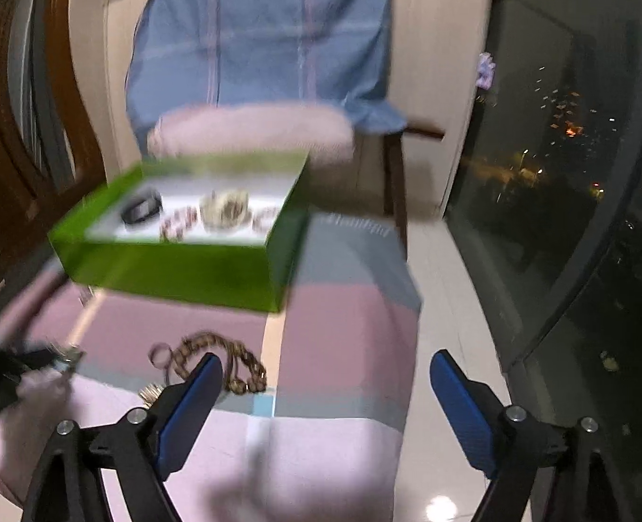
which is deeper the point at (417, 407) or the pink cushion at (252, 130)
Tell me briefly. Answer: Farther: the point at (417, 407)
How far back from the lens is the pale cream watch at (226, 208)? Tell me briefly. Answer: Somewhere near 325 millimeters.
How far away does the blue checked cloth at (257, 40) sit from the point where this was shot? Tell me briefly. Answer: Around 779 millimeters.
Guess how far the point at (322, 247) is from the lens. Tell me briefly. Answer: About 309 millimeters from the camera.
distance the point at (252, 335) and the pink cushion at (252, 130)
Tell me briefly. Answer: Straight line: 352 millimeters.
Let me know the depth of the point at (252, 335). Tell me briefly. Answer: Around 225 millimeters.
